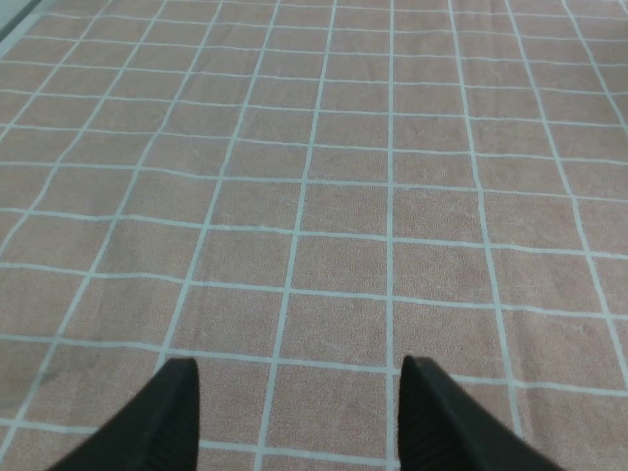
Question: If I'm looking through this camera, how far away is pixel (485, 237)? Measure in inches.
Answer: Roughly 12 in.

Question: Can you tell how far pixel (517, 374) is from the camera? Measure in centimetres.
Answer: Roughly 24 cm.

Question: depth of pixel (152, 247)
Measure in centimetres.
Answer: Roughly 28 cm.

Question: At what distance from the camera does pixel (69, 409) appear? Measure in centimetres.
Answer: Roughly 22 cm.

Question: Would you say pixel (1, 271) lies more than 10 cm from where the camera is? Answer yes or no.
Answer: Yes.

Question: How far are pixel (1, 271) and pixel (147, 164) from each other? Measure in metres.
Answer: Roughly 0.10 m.

